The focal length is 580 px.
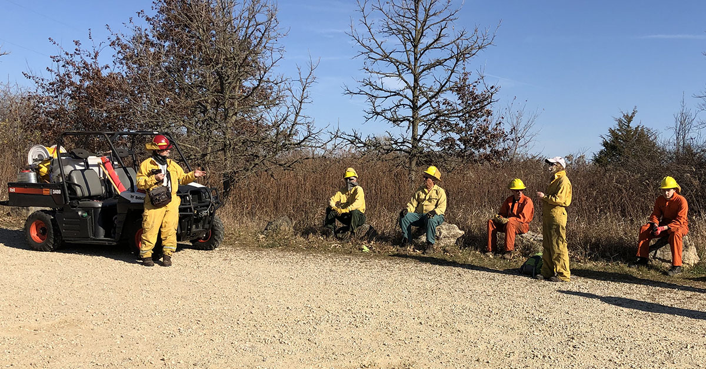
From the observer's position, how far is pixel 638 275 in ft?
27.2

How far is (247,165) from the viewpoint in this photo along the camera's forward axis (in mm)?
12945

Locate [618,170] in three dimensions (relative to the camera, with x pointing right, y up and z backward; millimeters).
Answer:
(6730, 365, -14820)

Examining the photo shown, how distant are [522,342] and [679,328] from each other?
1.75 meters

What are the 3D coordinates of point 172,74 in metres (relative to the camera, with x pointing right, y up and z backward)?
(-4.26, 2.61, -13.82)

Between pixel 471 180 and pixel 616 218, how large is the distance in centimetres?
367

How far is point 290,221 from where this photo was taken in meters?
11.6

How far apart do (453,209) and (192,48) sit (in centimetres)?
806

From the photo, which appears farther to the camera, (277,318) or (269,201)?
(269,201)

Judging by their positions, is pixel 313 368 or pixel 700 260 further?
pixel 700 260

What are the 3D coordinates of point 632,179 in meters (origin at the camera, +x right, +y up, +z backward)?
(6.56, 0.12, -13.75)

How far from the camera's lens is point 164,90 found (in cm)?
1330

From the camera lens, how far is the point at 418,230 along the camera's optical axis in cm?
1019

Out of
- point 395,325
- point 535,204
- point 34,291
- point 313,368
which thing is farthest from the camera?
point 535,204

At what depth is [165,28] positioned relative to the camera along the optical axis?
703 inches

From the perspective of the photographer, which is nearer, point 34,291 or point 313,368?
point 313,368

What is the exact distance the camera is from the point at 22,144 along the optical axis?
62.7 feet

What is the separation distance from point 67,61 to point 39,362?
620 inches

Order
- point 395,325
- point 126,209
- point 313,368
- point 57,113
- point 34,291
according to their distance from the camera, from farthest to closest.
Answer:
1. point 57,113
2. point 126,209
3. point 34,291
4. point 395,325
5. point 313,368

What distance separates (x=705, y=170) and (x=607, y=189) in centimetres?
268

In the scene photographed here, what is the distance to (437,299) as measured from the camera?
21.7ft

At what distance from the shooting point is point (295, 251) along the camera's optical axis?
9828 mm

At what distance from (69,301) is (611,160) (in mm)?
16171
